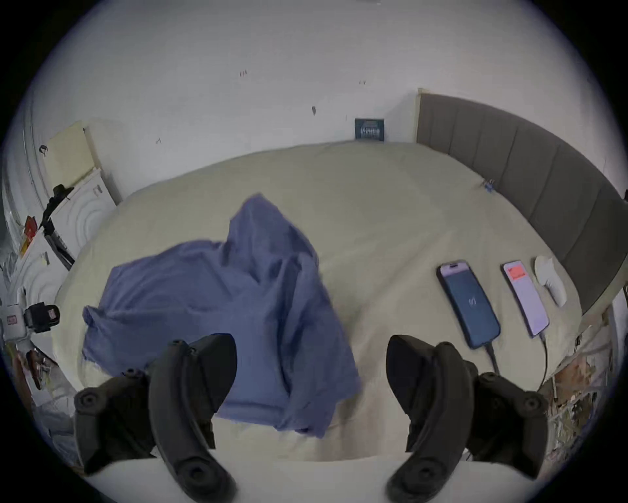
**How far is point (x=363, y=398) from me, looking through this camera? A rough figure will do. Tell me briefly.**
In camera coordinates, point (x=363, y=398) has a depth of 7 inches.

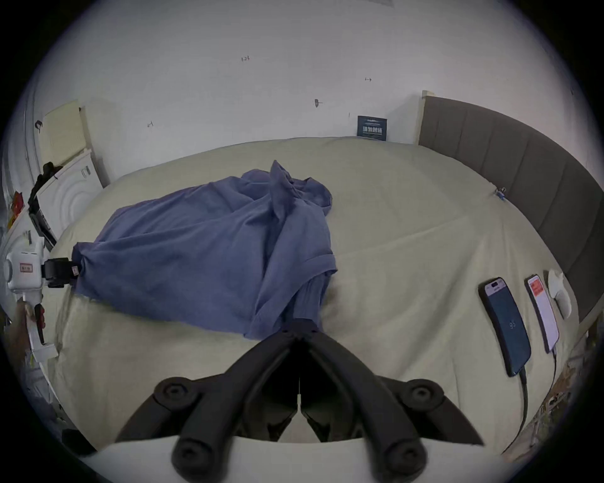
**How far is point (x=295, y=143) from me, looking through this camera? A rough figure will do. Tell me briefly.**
In camera coordinates, point (x=295, y=143) has a depth of 27 inches.

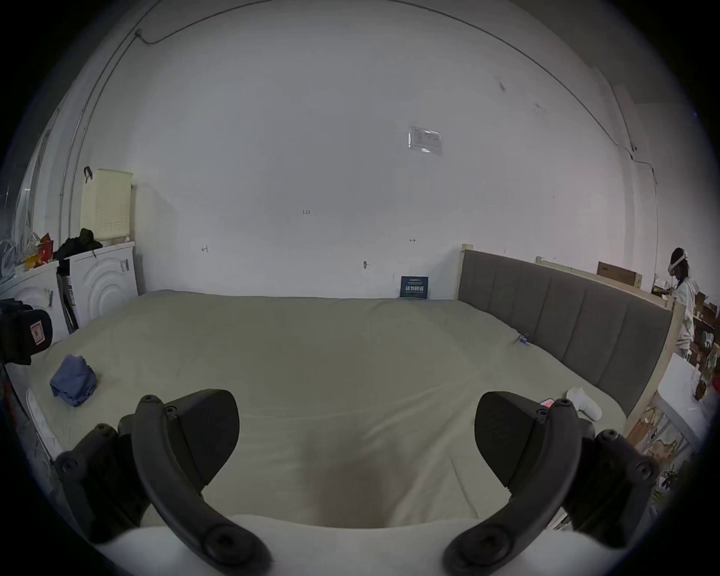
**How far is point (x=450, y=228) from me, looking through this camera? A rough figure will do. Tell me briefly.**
In camera coordinates, point (x=450, y=228) has a depth of 48 inches.

